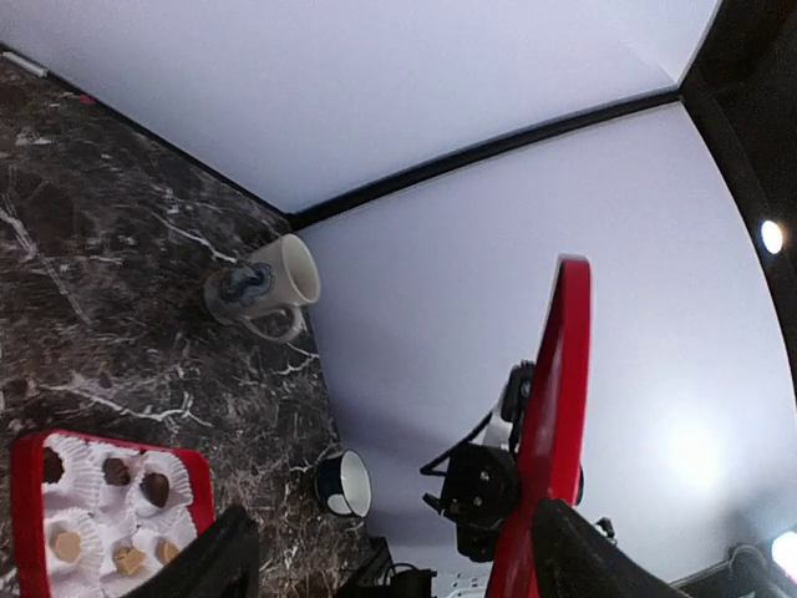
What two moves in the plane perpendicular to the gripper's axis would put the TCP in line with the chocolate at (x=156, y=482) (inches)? 8.8 in left and 8.2 in down
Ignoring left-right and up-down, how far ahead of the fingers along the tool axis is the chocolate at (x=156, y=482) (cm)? 17.8 cm
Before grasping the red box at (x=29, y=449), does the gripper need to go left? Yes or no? yes
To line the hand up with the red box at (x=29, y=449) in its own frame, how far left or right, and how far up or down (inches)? 10.1 in left and 3.8 in down
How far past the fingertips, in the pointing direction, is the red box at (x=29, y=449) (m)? 0.091 m
